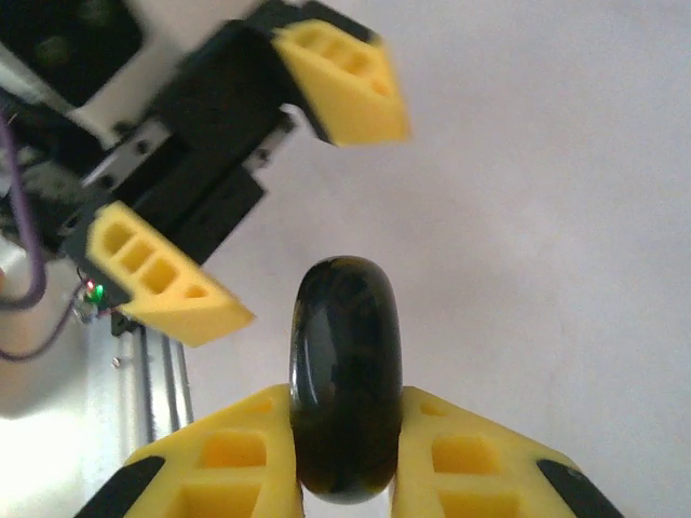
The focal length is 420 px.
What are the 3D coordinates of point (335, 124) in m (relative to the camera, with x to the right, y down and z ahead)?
(-0.003, -0.054, 0.172)

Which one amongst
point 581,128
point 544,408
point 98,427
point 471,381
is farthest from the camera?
point 98,427

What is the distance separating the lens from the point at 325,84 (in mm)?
160

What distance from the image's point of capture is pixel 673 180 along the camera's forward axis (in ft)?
0.686

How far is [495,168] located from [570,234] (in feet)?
0.220

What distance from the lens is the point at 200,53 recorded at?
0.592 feet

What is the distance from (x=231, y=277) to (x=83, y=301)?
220mm

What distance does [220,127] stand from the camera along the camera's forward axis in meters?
0.190

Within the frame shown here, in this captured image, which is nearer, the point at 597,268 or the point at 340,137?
the point at 340,137

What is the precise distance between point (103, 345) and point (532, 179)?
0.434m

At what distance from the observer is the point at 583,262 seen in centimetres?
21.6

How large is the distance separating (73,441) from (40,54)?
396 millimetres

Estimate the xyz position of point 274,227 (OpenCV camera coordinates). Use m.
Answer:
(-0.058, -0.026, 0.368)

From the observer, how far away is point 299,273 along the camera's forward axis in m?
0.327

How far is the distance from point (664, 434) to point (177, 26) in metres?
0.263

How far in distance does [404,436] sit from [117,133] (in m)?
0.169

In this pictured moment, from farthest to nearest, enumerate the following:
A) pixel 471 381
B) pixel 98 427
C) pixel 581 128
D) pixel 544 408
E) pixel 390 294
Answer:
pixel 98 427 → pixel 581 128 → pixel 471 381 → pixel 544 408 → pixel 390 294

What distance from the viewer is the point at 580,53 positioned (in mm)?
270

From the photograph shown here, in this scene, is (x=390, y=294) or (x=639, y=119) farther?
(x=639, y=119)

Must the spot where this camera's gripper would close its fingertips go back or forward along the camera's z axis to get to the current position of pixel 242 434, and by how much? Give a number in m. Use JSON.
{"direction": "back", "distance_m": 0.023}

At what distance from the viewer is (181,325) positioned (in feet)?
0.457

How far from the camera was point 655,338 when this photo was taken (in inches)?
7.34

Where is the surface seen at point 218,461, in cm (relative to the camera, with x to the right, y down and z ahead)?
(-1.9, 3.2, 6.5)

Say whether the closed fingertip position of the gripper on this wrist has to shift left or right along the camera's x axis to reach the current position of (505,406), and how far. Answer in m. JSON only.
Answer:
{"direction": "right", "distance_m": 0.080}

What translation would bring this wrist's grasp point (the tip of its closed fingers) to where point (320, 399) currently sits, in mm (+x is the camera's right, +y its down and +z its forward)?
(-5, -11, -25)

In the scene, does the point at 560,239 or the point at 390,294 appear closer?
the point at 390,294

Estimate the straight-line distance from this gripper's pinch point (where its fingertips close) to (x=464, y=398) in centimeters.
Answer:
14.7
